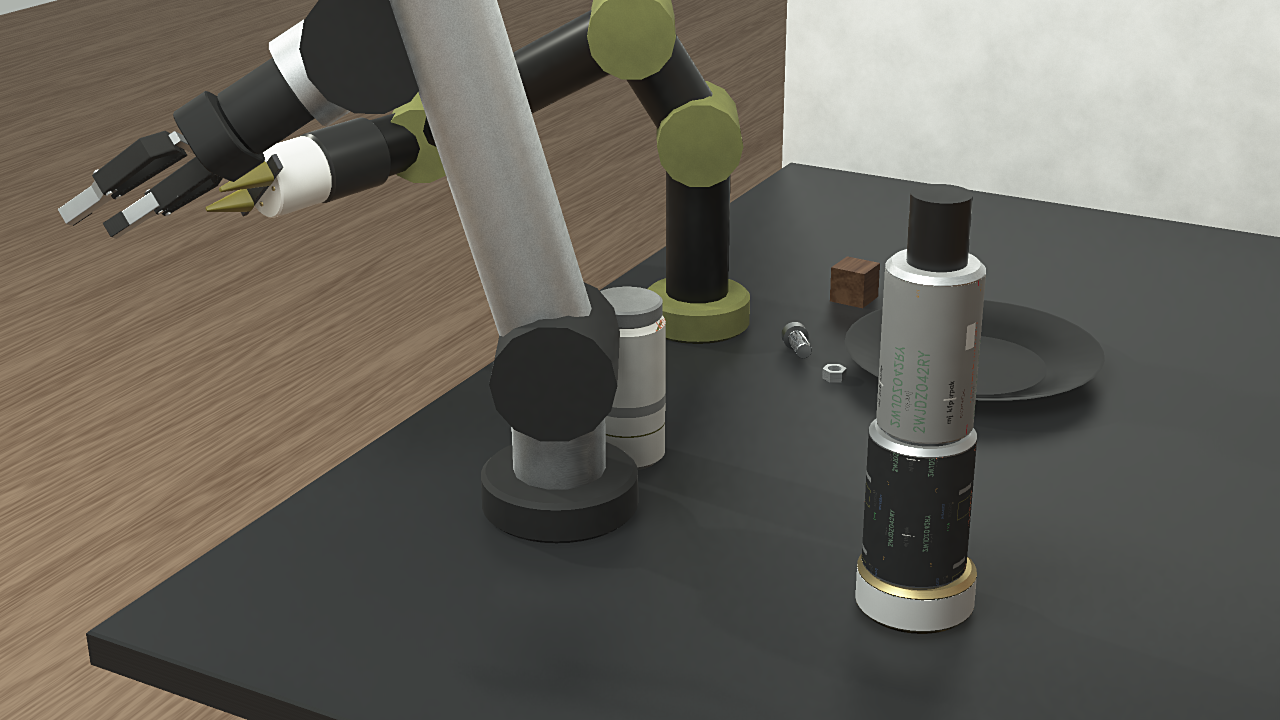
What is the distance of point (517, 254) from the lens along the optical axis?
50.62 inches

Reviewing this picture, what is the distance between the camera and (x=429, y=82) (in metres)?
1.242

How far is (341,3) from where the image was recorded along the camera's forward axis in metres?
1.237

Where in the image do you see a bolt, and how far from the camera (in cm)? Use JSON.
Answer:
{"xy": [797, 339], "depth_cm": 167.2}

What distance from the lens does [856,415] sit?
5.131 ft

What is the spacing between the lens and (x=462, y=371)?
11.165 ft

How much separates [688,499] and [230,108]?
47.0cm

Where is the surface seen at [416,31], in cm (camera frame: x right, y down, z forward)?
(-15.5, -22.8, 122.4)

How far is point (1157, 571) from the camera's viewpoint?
1.317 meters

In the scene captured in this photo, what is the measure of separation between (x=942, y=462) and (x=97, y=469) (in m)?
2.174

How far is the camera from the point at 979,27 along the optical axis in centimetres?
206.2

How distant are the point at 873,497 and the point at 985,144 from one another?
99.4 cm

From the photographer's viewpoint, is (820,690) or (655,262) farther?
(655,262)

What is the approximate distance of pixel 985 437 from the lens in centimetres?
152.3

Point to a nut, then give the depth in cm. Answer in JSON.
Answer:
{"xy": [834, 373], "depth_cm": 162.4}

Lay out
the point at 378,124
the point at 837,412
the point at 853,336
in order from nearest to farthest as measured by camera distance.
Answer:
the point at 837,412 → the point at 853,336 → the point at 378,124

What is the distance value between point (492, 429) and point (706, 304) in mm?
283

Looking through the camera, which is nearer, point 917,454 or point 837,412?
point 917,454

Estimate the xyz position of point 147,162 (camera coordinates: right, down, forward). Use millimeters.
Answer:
(-350, -140, 1250)
